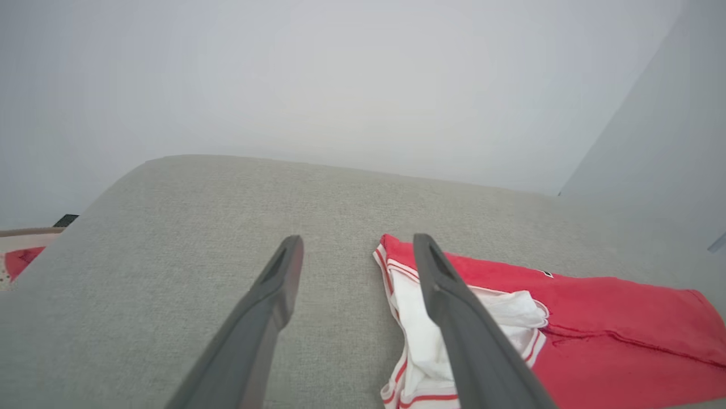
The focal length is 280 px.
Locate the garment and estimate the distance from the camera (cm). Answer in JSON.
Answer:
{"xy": [596, 324], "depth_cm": 27.7}

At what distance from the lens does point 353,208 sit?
1.246 ft

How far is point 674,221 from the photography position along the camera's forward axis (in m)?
0.51

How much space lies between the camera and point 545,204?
0.46m

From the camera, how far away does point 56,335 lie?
20.8 centimetres

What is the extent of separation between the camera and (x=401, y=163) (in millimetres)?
711

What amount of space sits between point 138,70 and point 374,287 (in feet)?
2.06

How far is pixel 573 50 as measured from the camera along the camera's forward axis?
56.9cm

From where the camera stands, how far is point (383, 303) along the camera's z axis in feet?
0.90

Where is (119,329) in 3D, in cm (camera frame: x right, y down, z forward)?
(-19.9, 10.9, 22.1)

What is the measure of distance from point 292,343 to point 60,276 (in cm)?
23.3

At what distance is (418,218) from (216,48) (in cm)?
49.7

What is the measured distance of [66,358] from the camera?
19.7 centimetres

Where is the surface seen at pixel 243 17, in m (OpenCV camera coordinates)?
(-0.216, -0.328, 0.499)

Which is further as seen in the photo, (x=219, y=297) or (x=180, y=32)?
(x=180, y=32)

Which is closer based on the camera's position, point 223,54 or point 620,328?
point 620,328

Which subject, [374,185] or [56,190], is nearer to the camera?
[374,185]

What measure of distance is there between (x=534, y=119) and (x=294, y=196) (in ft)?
2.00
